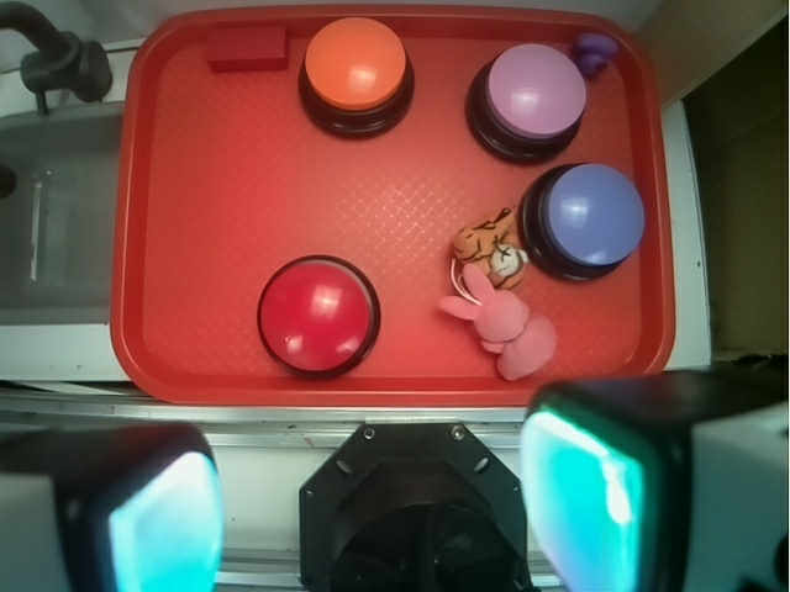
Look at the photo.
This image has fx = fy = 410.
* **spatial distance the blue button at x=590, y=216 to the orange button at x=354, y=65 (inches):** 8
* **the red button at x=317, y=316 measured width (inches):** 3
